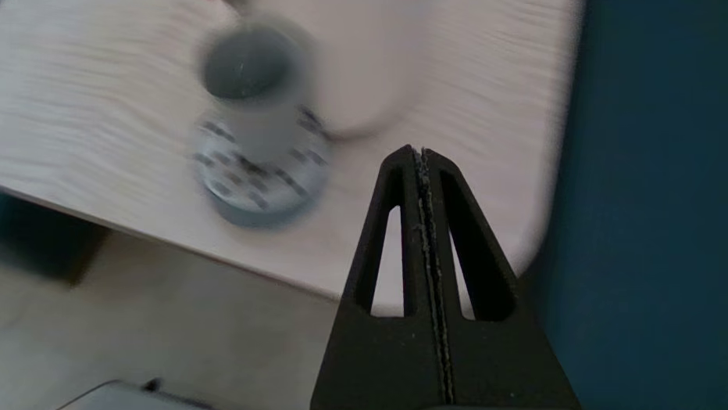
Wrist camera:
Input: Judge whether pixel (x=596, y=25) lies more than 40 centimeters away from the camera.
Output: yes
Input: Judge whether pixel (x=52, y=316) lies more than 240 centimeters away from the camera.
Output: no
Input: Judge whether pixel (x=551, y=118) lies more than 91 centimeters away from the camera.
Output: no
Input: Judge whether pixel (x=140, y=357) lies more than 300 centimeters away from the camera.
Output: no
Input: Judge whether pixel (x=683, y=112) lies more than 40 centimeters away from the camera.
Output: yes
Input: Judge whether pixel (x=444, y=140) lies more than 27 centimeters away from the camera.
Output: yes
